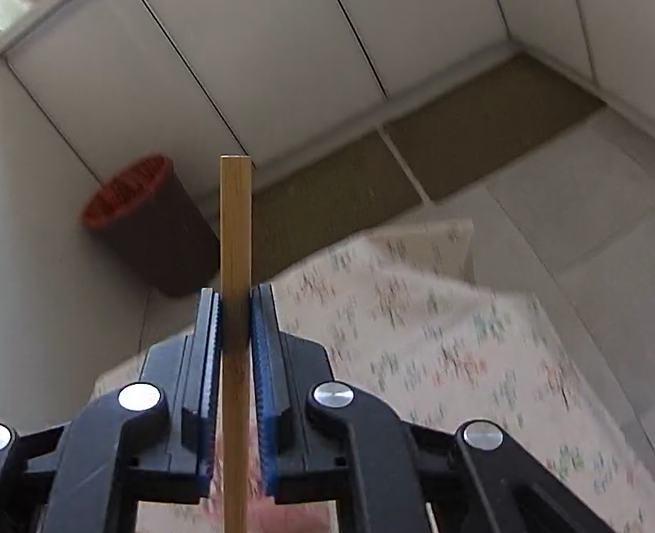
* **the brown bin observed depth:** 1.048 meters
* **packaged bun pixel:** No packaged bun in view
